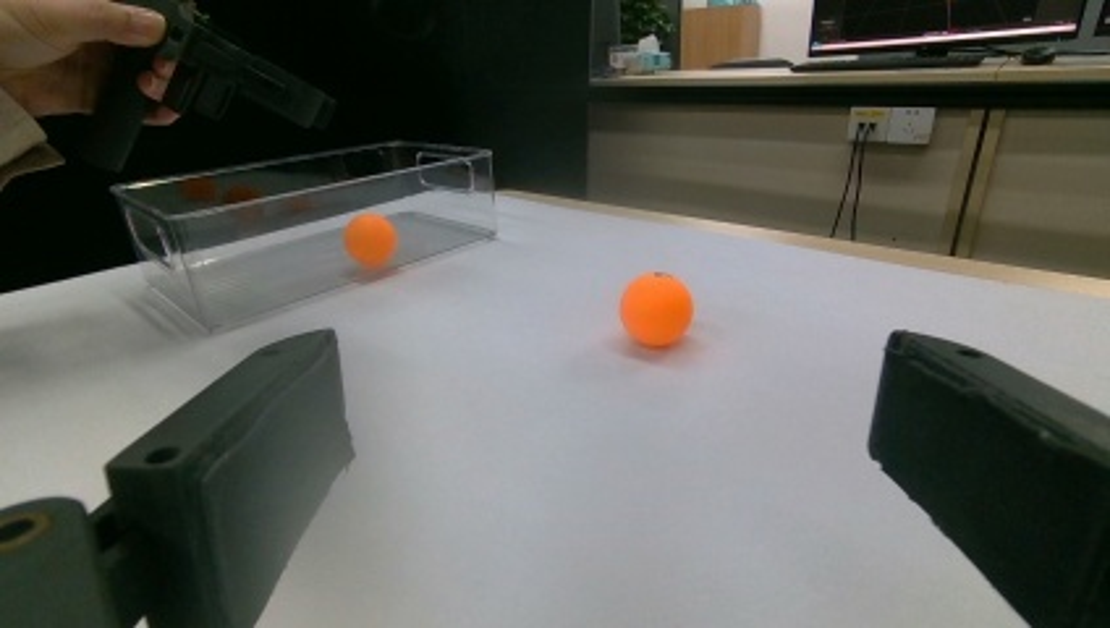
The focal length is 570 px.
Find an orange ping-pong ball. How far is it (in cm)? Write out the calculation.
Pixel: (658, 302)
Endpoints: (657, 273), (657, 346)
Apparent span = 346 − 273 = 73 px
Real span ≈ 3.9 cm
Distance from the camera = focal length × real span ÷ apparent span = 570 × 3.9 ÷ 73 = 30.5 cm
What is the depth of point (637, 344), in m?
0.321
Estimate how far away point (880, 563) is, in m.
0.179
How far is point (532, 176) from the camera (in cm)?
114.1
